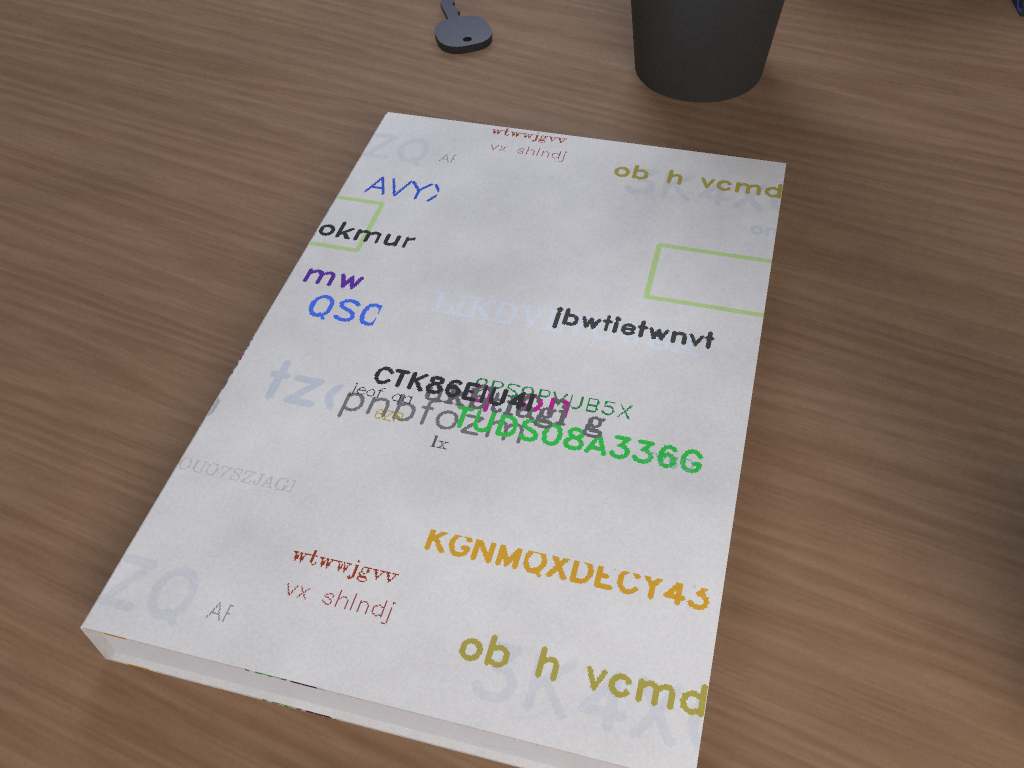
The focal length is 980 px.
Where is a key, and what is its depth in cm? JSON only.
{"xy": [461, 31], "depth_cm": 43.8}
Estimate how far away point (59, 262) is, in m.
0.354
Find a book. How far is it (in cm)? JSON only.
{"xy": [477, 454], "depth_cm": 26.8}
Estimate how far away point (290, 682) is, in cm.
23.5
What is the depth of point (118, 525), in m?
0.280
